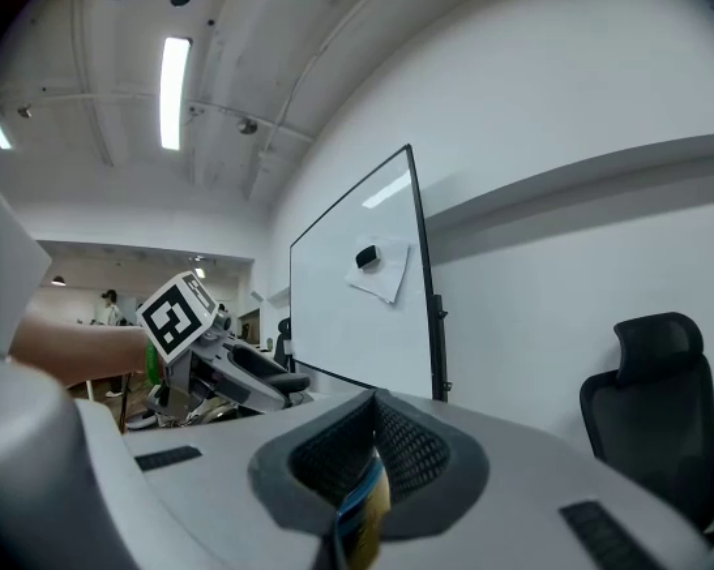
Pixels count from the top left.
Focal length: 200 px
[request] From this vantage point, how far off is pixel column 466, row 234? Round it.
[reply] Approx. 29 in
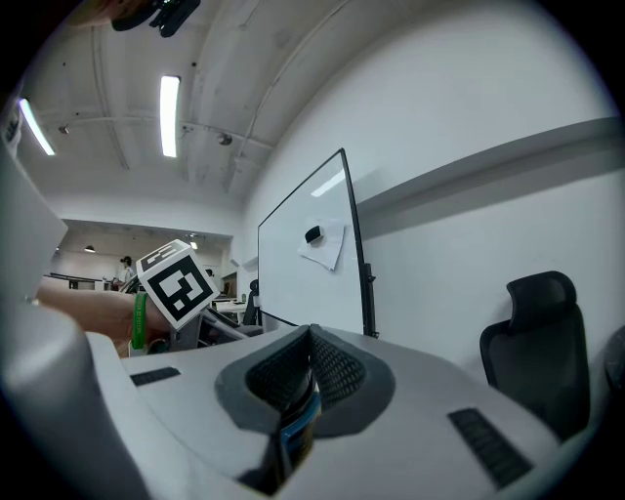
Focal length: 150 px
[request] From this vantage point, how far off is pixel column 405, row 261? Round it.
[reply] Approx. 26 in
